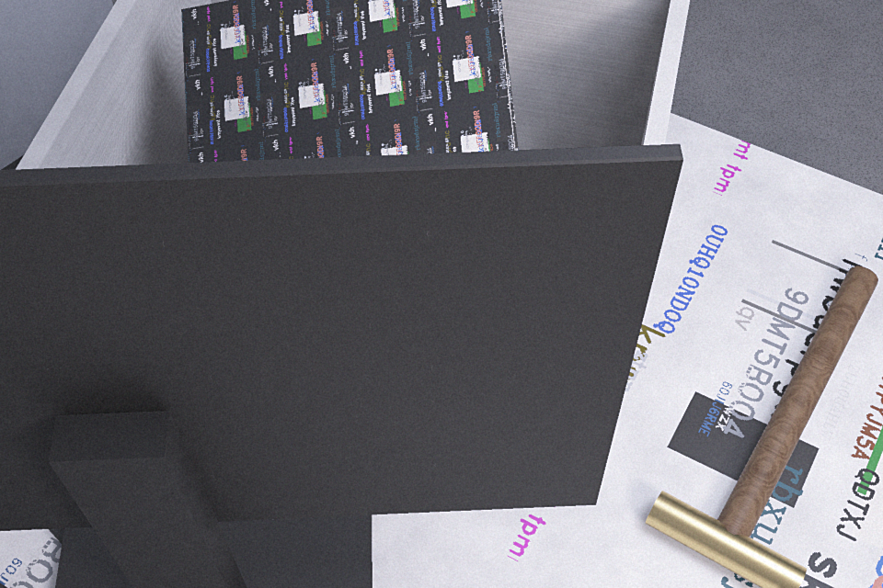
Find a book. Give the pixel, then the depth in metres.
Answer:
[345, 79], 0.764 metres

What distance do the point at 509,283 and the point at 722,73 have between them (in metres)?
1.590

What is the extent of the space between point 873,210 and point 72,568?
0.712m

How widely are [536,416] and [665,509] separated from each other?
0.852 ft

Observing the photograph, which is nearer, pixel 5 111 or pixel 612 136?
pixel 612 136

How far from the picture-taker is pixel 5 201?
41.6 cm

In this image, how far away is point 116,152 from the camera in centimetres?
82.3

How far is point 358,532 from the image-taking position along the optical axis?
0.798 m

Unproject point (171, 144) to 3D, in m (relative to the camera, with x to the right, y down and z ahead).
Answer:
(-0.221, -0.122, 0.918)

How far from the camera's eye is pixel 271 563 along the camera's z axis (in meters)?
0.785

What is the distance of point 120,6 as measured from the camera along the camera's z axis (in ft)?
2.632

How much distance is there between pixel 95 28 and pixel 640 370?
880 millimetres

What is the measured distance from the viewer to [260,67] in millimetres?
779

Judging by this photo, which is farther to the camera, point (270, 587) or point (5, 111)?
point (5, 111)

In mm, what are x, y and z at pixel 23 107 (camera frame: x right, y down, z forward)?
(-503, -225, 1349)

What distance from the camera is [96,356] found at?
508 mm

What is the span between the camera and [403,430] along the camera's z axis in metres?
0.579

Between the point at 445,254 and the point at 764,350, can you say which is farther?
the point at 764,350
